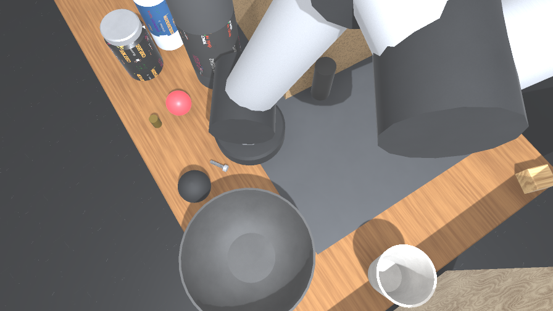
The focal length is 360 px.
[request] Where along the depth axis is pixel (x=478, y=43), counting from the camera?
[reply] The camera is 20.9cm from pixel (x=478, y=43).
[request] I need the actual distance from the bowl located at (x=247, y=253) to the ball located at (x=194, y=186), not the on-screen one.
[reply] 13.1cm or so.
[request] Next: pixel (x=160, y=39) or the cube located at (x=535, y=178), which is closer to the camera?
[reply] The cube located at (x=535, y=178) is nearer.
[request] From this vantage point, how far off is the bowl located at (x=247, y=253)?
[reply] Looks like 55.1cm.
